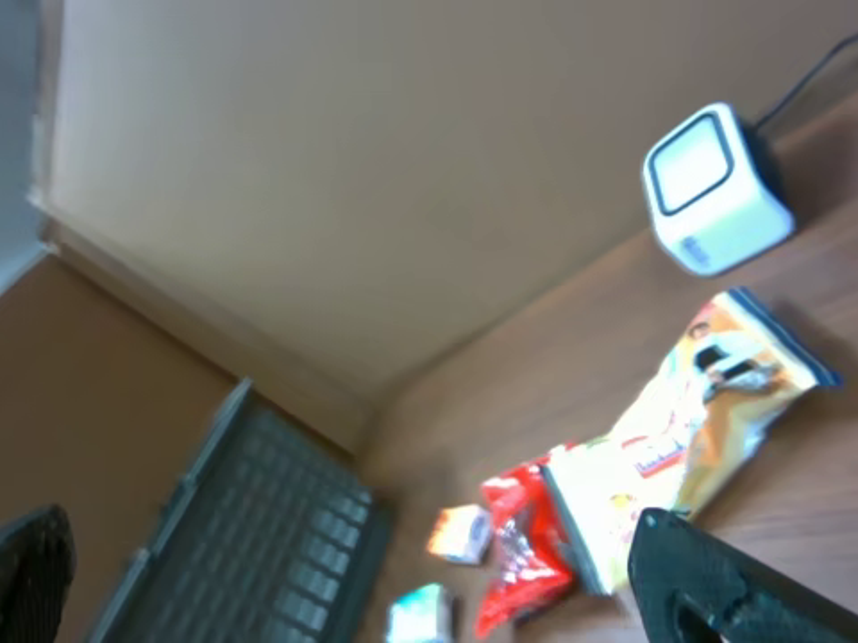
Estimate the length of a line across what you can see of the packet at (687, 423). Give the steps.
Real span ~ 21.0 cm
Opposite edges: (569, 536), (785, 330)
Span in the image = sqrt((785 - 569)**2 + (536 - 330)**2) = 298 px
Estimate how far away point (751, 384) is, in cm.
35.4
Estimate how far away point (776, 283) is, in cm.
44.7
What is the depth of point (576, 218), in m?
0.710
